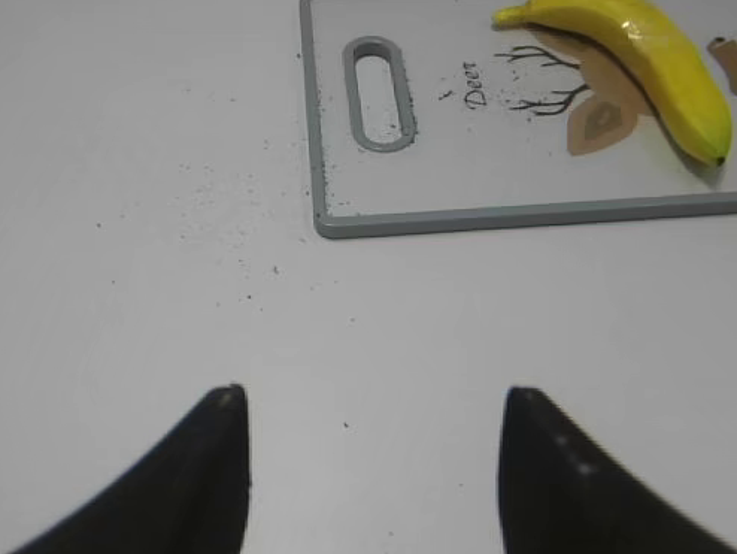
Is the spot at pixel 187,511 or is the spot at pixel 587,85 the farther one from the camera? the spot at pixel 587,85
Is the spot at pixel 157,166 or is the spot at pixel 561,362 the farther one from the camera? the spot at pixel 157,166
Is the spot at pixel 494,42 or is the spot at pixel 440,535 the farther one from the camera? the spot at pixel 494,42
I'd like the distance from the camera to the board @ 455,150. around 44.8 cm
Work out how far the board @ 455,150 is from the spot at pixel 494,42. around 10.6 cm
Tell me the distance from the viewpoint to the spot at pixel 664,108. around 43.9 cm
